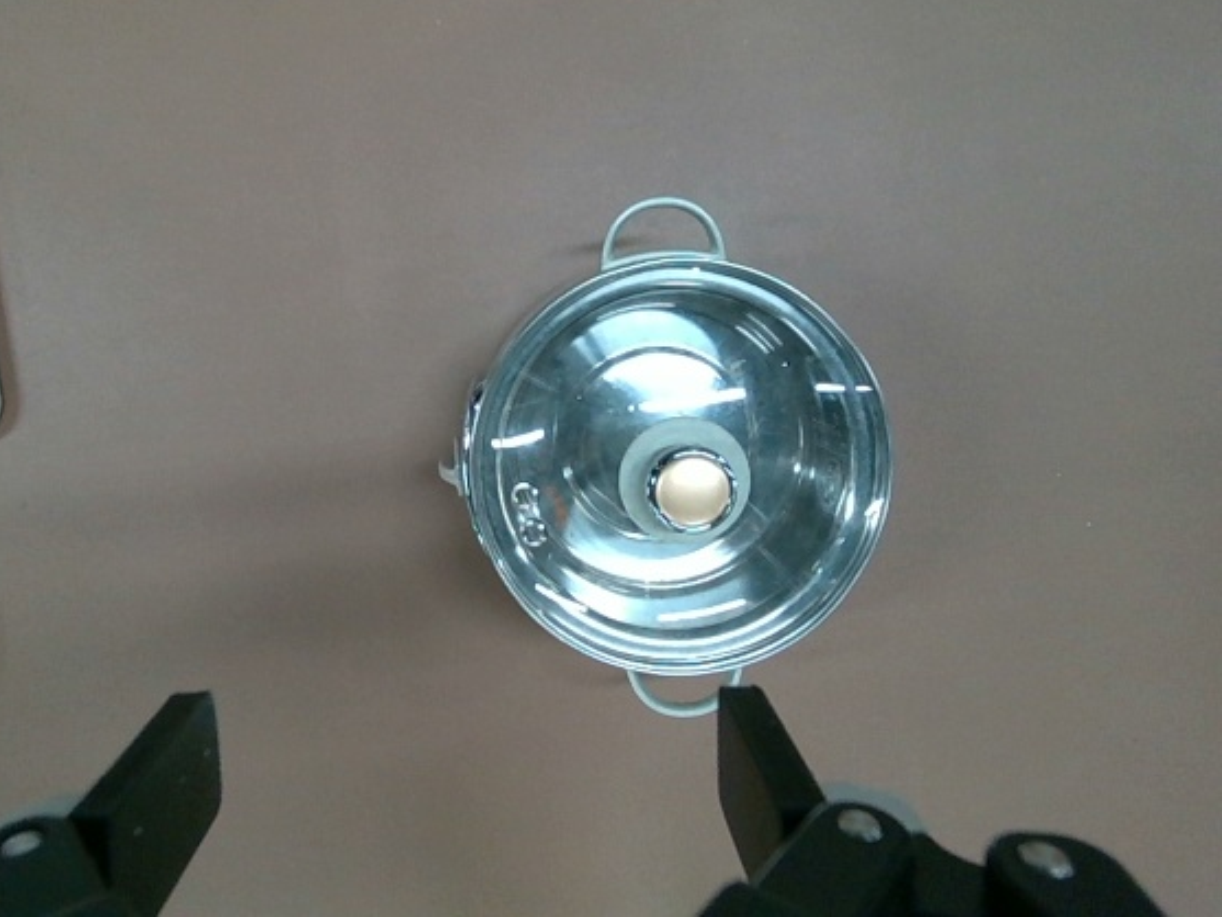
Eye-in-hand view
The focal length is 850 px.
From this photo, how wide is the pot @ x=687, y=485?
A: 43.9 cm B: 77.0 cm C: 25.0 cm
C
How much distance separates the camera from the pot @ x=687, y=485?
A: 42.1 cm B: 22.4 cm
A
